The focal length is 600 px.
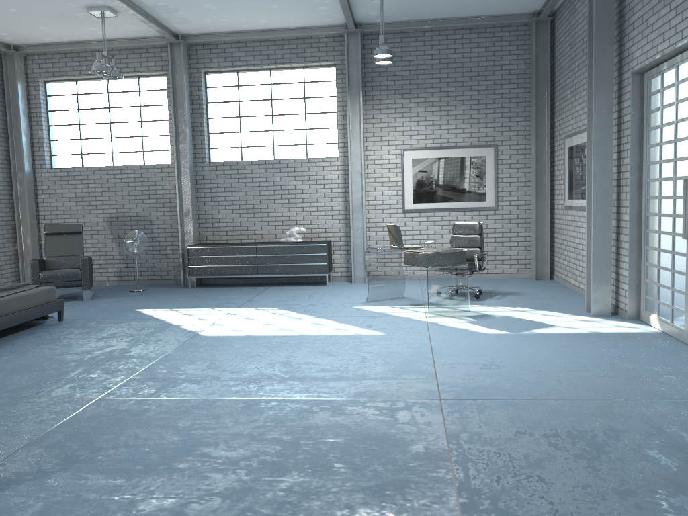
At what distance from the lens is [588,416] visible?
3.51 meters

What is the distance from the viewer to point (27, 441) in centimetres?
340

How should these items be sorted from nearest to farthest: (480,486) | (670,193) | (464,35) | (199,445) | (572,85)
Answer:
(480,486), (199,445), (670,193), (572,85), (464,35)

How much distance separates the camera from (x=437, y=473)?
285 centimetres

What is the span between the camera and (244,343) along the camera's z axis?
18.4 feet

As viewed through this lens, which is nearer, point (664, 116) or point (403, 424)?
point (403, 424)

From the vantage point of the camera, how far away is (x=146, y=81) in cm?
998

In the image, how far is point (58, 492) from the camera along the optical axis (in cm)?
278

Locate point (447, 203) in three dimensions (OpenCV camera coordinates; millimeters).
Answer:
(1636, -869, 9453)

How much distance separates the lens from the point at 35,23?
8590 mm

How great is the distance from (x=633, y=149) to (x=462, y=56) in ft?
13.1

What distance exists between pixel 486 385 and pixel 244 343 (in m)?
2.44

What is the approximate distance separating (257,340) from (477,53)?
601cm

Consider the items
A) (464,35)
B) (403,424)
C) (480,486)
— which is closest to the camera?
(480,486)

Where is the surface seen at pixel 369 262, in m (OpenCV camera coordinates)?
(0.33, 0.06, 7.72)

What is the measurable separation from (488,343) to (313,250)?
14.4ft

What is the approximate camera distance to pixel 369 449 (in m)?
3.14

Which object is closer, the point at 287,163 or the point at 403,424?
the point at 403,424

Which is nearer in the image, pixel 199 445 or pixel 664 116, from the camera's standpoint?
pixel 199 445

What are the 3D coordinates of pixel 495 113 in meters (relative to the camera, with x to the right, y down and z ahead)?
(2.35, -2.24, 9.26)

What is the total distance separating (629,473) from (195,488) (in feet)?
6.64

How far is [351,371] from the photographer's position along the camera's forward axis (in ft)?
15.1

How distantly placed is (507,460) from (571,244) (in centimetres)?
583
